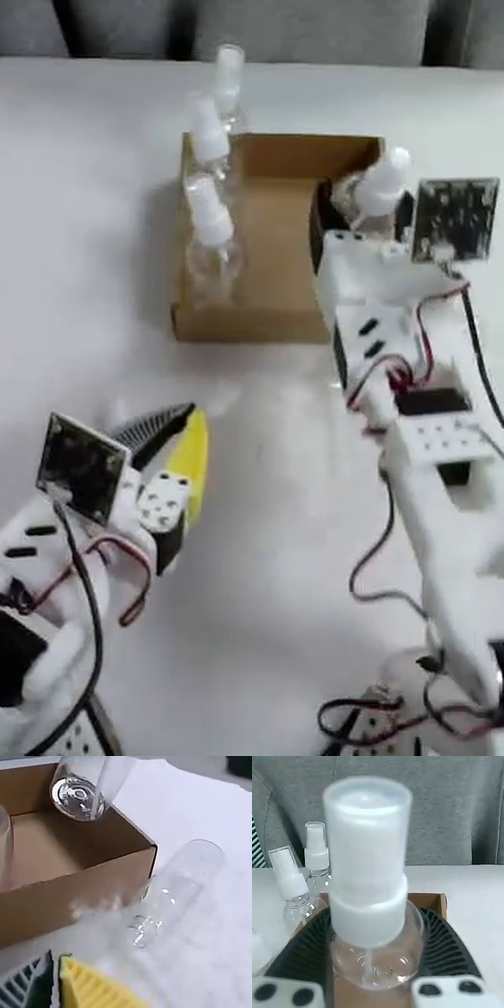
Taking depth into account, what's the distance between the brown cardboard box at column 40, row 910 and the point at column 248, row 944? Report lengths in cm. Straight-line distance, the brown cardboard box at column 40, row 910 to the point at column 248, row 944: 15.2 cm.
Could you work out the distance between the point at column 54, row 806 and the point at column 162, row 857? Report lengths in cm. The segment joining the point at column 54, row 806 and the point at column 162, row 857 has a length of 12.4 cm.
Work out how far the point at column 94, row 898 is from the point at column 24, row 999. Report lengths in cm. The actual distance between the point at column 94, row 898 and the point at column 24, row 999 is close to 18.3 cm.
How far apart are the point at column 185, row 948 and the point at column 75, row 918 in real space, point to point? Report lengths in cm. The segment joining the point at column 185, row 948 and the point at column 75, row 918 has a length of 8.1 cm.
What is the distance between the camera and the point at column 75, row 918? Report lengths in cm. Looking through the camera, the point at column 75, row 918 is about 28.4 cm away.
